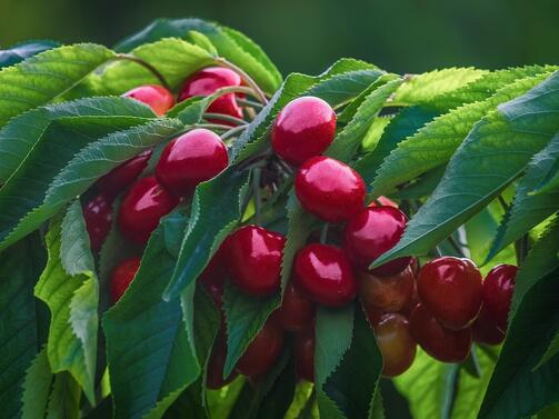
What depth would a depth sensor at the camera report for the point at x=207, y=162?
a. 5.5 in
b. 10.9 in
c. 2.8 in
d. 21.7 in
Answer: d
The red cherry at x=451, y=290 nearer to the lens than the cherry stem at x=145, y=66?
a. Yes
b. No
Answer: a
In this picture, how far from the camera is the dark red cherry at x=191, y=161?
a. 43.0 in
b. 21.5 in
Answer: b
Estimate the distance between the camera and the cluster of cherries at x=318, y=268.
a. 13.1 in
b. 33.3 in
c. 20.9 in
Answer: c
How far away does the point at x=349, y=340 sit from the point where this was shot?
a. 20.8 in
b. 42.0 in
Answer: a
